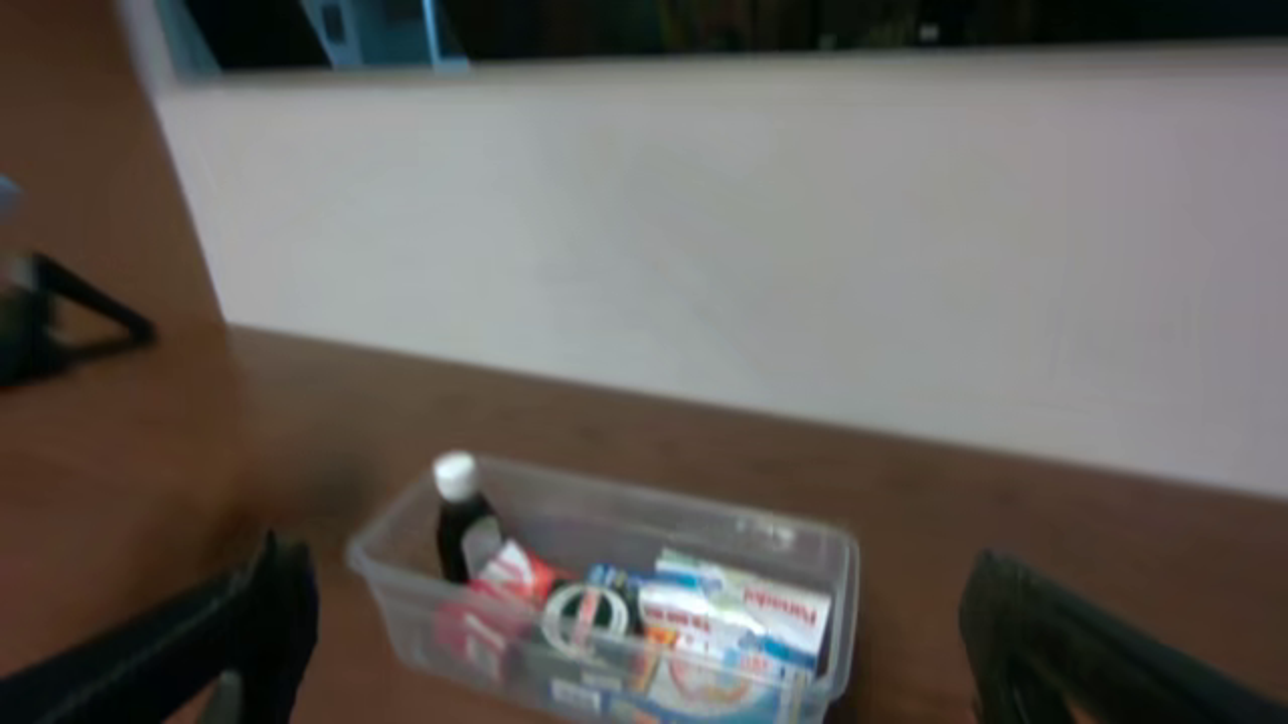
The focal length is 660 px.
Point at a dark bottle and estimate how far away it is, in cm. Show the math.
Position in the image: (471, 539)
Opposite edges: (467, 454), (471, 577)
Span in the image = √((471 − 467)² + (577 − 454)²) = 123 px
Real span ≈ 9.5 cm
Depth = focal length × real span / span in the image = 660 × 9.5 / 123 = 51.0 cm
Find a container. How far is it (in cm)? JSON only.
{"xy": [588, 521], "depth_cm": 50.0}
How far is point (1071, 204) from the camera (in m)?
0.56
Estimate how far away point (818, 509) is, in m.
0.60
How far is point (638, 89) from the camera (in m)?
0.66
